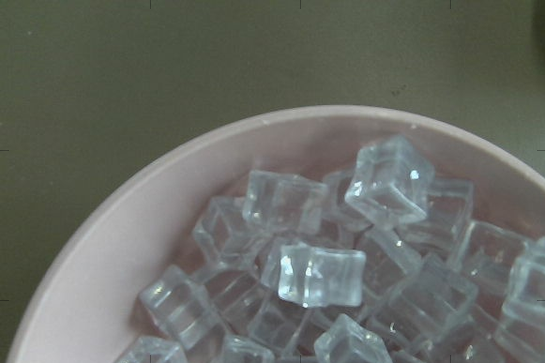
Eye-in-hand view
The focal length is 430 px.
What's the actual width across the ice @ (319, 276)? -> 0.03 meters
